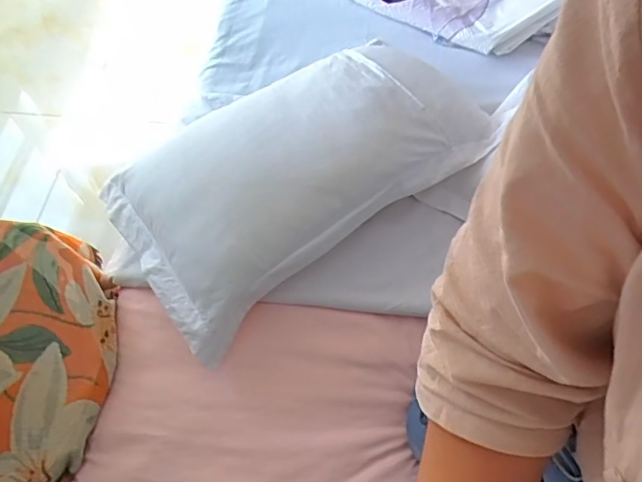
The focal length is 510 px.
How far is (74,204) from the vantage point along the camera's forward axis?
1759 millimetres

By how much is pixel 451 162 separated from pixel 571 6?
76.5cm

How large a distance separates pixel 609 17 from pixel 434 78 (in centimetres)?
87.7

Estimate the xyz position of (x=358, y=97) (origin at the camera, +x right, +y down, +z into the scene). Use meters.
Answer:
(0.066, -0.252, 0.897)

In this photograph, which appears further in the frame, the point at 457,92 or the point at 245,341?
the point at 457,92

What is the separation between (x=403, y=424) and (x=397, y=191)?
39.5 centimetres

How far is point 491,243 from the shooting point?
0.279 m

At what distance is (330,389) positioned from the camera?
83.8 cm

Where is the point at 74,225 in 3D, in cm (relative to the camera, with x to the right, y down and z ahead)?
(-85.4, -5.4, 176.3)

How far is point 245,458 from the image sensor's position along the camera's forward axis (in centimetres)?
77.3

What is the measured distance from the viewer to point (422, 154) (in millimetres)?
902

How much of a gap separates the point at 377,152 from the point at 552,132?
681 mm

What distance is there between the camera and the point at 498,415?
0.304 m

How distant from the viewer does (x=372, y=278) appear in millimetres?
883

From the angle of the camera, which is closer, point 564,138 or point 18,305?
point 564,138

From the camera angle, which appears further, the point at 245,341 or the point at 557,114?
the point at 245,341

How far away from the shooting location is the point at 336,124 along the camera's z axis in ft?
2.842

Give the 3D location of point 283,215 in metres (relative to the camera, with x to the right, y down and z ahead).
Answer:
(-0.061, -0.041, 0.819)

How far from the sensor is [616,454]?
9.69 inches

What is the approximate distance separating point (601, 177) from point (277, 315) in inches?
29.03

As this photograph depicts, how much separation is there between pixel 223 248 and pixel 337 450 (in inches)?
14.27

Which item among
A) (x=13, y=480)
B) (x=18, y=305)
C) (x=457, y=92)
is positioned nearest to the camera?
(x=13, y=480)

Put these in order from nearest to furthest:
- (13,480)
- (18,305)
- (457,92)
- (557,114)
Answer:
1. (557,114)
2. (13,480)
3. (18,305)
4. (457,92)
